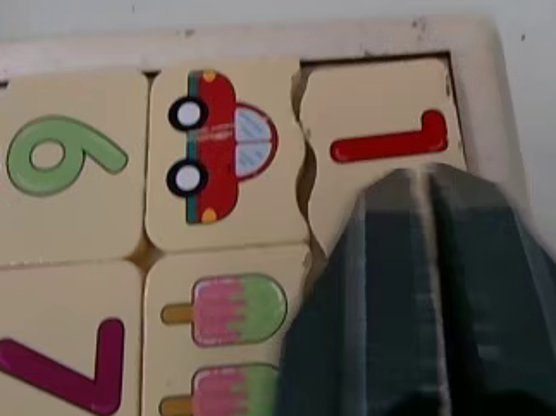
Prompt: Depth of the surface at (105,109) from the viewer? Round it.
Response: 13 cm.

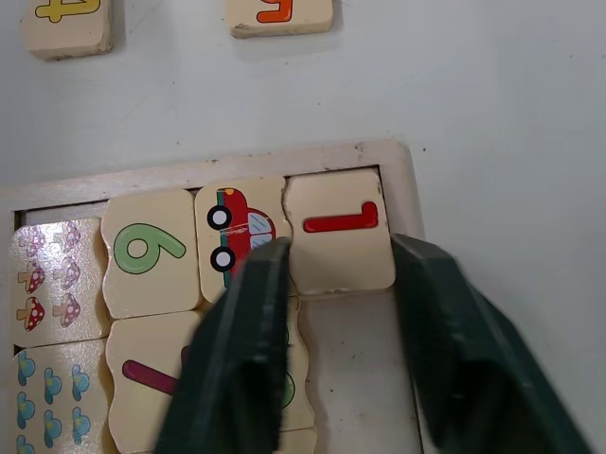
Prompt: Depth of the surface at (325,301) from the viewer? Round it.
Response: 11 cm.

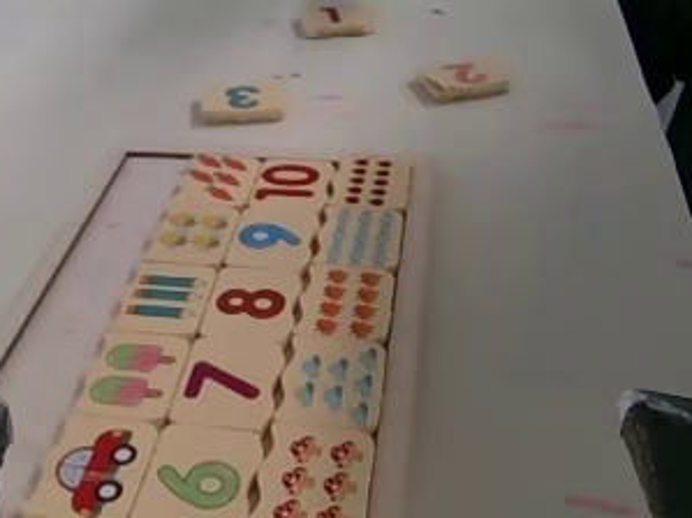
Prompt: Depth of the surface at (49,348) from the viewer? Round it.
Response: 27 cm.

